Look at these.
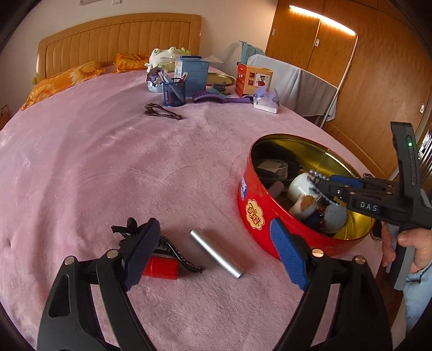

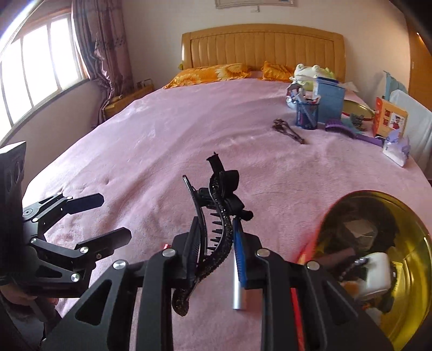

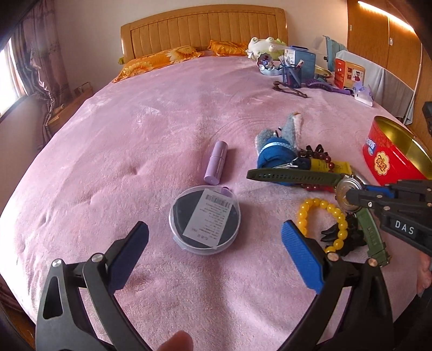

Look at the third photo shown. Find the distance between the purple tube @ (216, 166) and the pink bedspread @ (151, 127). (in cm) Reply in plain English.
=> The Euclidean distance from the purple tube @ (216, 166) to the pink bedspread @ (151, 127) measures 22.3 centimeters.
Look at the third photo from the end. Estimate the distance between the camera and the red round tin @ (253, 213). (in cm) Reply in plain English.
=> In camera coordinates, the red round tin @ (253, 213) has a depth of 21.9 centimeters.
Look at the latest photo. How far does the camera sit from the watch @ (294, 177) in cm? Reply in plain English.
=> The camera is separated from the watch @ (294, 177) by 16.7 centimeters.
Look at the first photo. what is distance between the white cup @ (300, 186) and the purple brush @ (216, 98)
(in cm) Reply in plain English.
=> The direct distance between the white cup @ (300, 186) and the purple brush @ (216, 98) works out to 50.7 centimeters.
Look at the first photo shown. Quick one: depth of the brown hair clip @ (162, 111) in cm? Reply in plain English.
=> From where the picture was taken, the brown hair clip @ (162, 111) is about 48.7 centimeters away.
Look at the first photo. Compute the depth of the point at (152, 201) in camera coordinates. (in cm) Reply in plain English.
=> Relative to the camera, the point at (152, 201) sits at a depth of 23.6 centimeters.
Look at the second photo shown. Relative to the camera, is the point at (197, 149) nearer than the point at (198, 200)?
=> no
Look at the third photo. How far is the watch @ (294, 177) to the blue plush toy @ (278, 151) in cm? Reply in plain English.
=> Going straight from the watch @ (294, 177) to the blue plush toy @ (278, 151) covers 3.6 centimeters.
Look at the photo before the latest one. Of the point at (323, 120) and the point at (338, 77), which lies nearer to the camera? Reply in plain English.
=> The point at (323, 120) and the point at (338, 77) differ in depth, and the closer of them is the point at (323, 120).
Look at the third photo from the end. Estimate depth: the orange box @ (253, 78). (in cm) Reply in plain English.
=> The depth of the orange box @ (253, 78) is 63.8 centimeters.
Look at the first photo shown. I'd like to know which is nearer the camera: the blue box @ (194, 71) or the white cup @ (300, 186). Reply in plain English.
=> Between the blue box @ (194, 71) and the white cup @ (300, 186), the one closer to the camera is the white cup.
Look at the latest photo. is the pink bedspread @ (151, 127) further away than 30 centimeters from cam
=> yes
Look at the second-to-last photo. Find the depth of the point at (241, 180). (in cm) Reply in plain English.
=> The distance from the camera to the point at (241, 180) comes out to 31.7 centimeters.
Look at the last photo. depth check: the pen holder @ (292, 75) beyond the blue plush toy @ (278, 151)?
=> yes
